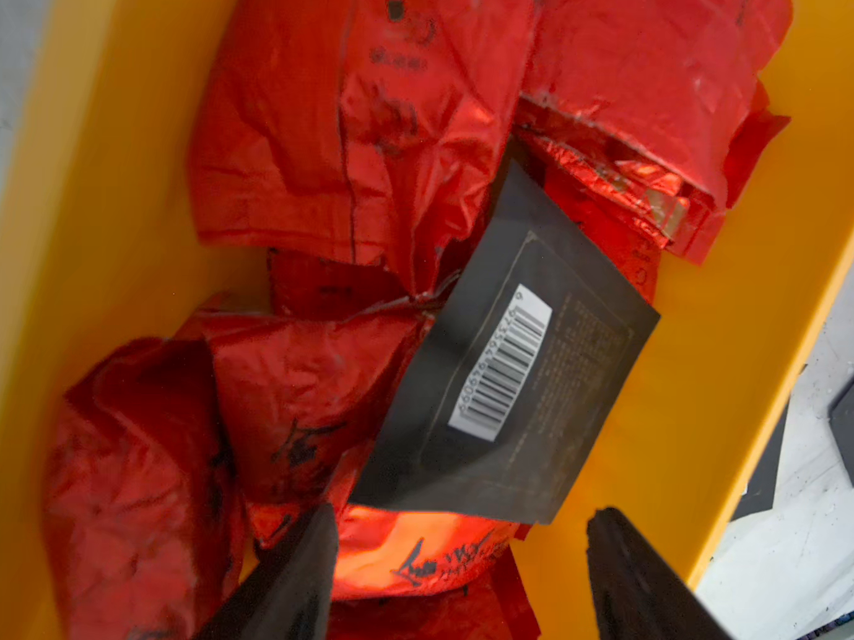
[request] In which direction, left or right, would the yellow storage box at x=720, y=379 travel across the frame if it were brought toward the middle?
[reply] Left.
[request] A hand reaching in from which edge of the photo is less likely to knock the yellow storage box at x=720, y=379, left or right?
[reply] Left.
